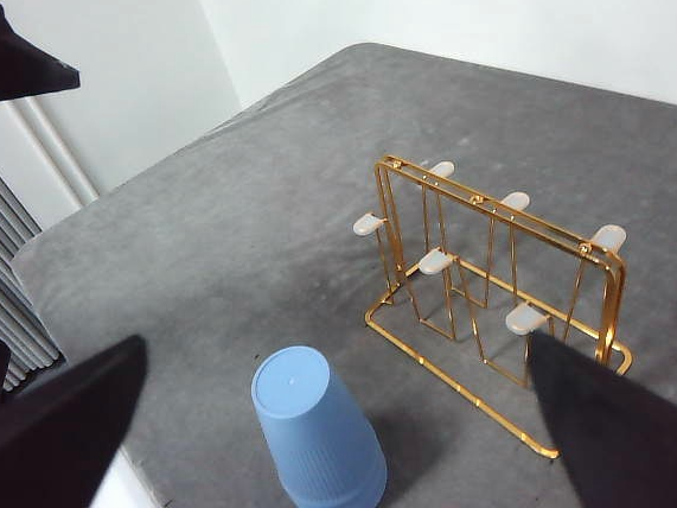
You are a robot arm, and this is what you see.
how far is the blue cup away from the gripper tips
[inches] Round it. Format: JSON
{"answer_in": 11}

